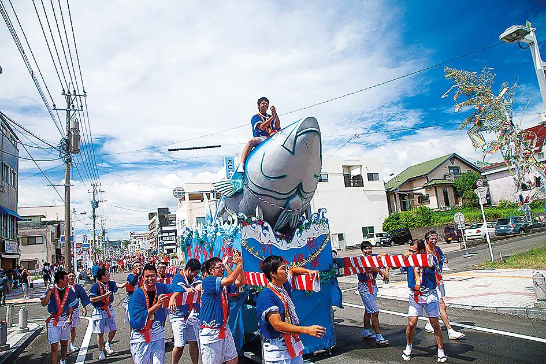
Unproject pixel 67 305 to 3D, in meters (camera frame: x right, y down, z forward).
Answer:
(-3.58, 2.15, 6.82)

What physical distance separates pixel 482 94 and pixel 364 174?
2951cm

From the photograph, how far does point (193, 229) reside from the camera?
8961 millimetres

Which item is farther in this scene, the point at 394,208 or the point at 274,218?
the point at 394,208

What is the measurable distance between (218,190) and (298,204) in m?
1.55

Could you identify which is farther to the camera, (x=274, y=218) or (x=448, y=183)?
(x=448, y=183)

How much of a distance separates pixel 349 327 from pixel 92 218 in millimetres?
34235

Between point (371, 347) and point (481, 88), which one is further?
point (481, 88)

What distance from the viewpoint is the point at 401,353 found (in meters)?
6.16

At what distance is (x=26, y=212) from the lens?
58875 mm

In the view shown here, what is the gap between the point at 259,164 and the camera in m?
5.74

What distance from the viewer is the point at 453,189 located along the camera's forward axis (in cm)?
3912

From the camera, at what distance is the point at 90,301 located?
7.34 meters

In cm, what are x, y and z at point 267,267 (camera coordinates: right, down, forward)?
(-5, 84, 384)

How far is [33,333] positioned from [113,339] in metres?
3.04

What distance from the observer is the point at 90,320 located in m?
11.8

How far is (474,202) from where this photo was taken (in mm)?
37031

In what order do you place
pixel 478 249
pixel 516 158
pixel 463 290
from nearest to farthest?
pixel 516 158 < pixel 463 290 < pixel 478 249

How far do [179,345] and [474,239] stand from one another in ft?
85.4

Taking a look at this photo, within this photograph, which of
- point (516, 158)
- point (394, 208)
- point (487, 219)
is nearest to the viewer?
point (516, 158)

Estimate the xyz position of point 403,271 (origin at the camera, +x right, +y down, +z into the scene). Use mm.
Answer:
(2228, 1523, 6691)

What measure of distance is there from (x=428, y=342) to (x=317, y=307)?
203 cm

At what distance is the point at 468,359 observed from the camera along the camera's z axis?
18.5 ft
